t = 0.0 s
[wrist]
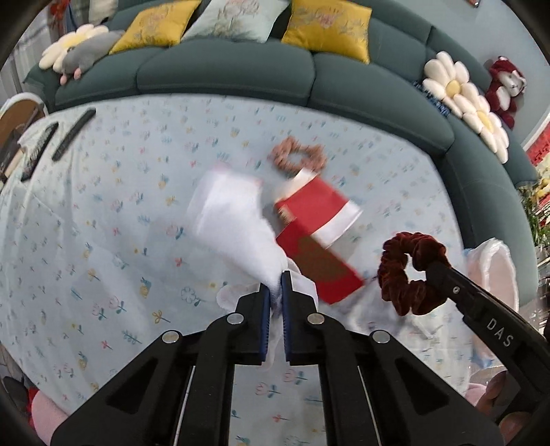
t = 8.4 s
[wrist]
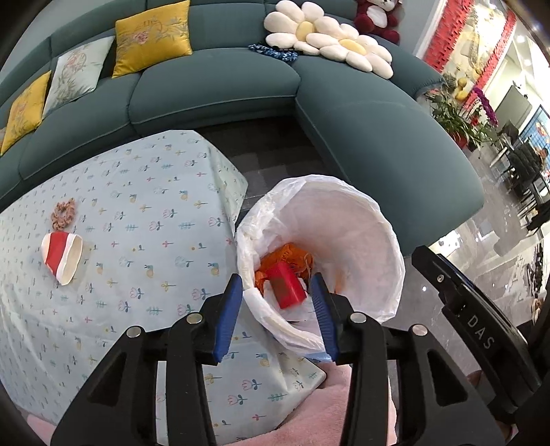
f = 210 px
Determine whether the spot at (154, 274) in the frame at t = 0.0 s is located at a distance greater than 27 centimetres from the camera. Nope.
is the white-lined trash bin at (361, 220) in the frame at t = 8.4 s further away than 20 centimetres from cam Yep.
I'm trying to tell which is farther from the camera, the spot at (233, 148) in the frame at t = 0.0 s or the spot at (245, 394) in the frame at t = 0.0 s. The spot at (233, 148) in the frame at t = 0.0 s.
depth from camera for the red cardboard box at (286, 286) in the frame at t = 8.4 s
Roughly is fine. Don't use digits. Forty-one centimetres.
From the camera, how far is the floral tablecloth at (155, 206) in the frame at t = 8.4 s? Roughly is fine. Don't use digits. Thirty-one centimetres.
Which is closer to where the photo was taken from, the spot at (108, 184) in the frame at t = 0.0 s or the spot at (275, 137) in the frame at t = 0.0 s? The spot at (108, 184) in the frame at t = 0.0 s.
